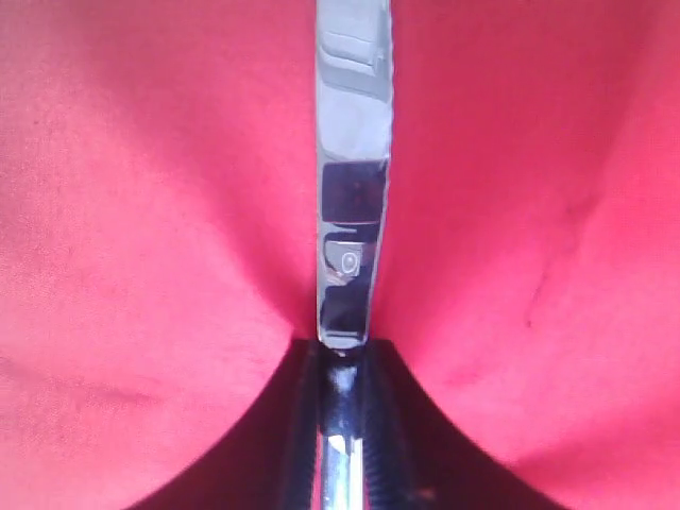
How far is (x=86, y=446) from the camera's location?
0.126 meters

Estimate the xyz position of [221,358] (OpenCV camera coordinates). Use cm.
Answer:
(-2.6, 2.8, 11.8)

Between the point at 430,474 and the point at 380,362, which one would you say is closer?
the point at 430,474

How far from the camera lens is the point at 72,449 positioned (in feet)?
0.413

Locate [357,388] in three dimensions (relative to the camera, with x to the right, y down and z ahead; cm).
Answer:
(0.3, 2.7, 9.3)

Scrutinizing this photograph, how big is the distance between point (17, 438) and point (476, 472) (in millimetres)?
111

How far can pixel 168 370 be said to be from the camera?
119mm

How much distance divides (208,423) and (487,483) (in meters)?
0.075

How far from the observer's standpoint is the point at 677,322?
0.375 ft

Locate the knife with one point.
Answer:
(351, 192)

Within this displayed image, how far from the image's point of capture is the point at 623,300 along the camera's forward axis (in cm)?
11.5

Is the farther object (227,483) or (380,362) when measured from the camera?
(380,362)

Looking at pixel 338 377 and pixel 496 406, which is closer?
pixel 338 377

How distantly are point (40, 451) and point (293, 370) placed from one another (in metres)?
0.073

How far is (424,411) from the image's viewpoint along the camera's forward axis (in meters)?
0.086

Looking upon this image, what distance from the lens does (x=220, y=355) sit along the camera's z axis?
11.8 centimetres

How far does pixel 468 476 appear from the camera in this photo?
6.8 centimetres

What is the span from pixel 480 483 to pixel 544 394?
2.46 inches
